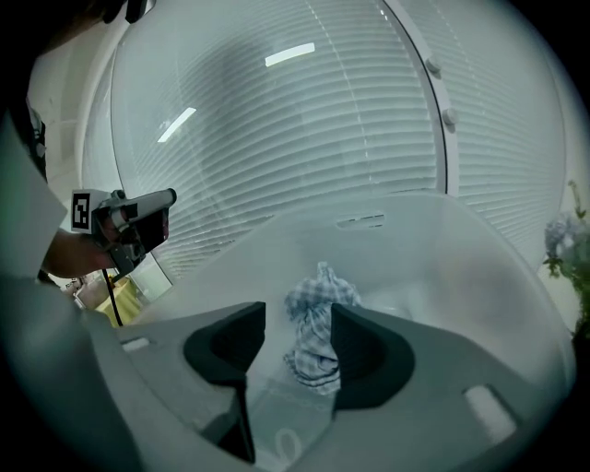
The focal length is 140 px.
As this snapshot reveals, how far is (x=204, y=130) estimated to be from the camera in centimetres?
25.7

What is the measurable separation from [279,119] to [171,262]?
2.426 feet

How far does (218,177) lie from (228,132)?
0.364 feet

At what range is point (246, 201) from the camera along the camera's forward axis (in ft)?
1.053

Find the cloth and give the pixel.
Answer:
[317, 323]

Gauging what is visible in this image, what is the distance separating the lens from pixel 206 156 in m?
0.287

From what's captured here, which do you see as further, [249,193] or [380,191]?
[249,193]

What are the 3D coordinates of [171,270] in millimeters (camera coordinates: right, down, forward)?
(-643, 190, 570)

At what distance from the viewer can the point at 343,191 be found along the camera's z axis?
0.269 metres

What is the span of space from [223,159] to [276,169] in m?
0.135

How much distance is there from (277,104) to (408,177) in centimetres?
29.7

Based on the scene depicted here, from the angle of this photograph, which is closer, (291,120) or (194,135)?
(291,120)

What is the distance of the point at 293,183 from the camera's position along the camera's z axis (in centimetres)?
28.3

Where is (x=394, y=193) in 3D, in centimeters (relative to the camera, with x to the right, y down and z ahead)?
(19.9, -8.3, 24.2)

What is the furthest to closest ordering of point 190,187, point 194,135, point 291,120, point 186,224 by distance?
point 186,224
point 190,187
point 194,135
point 291,120

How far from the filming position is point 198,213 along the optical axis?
14.55 inches

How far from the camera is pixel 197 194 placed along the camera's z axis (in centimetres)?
34.2

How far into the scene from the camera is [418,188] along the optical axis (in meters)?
0.224
